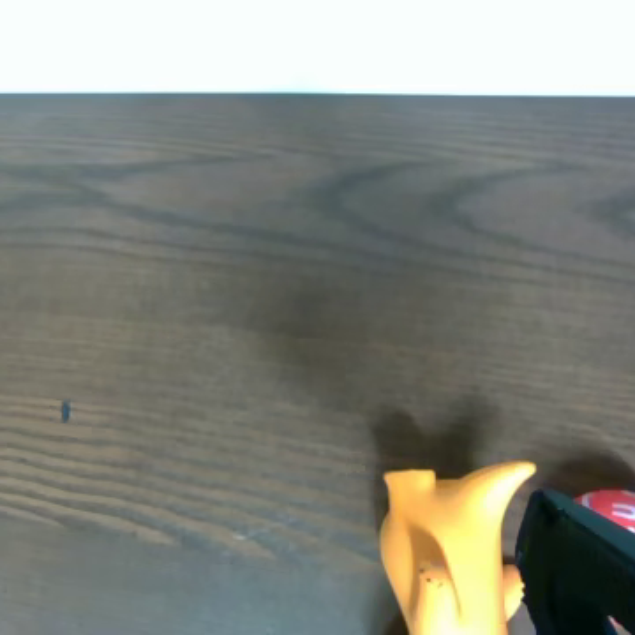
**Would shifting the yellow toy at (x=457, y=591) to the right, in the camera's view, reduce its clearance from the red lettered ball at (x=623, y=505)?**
Yes

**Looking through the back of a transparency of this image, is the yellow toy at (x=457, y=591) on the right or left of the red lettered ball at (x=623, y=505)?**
Right

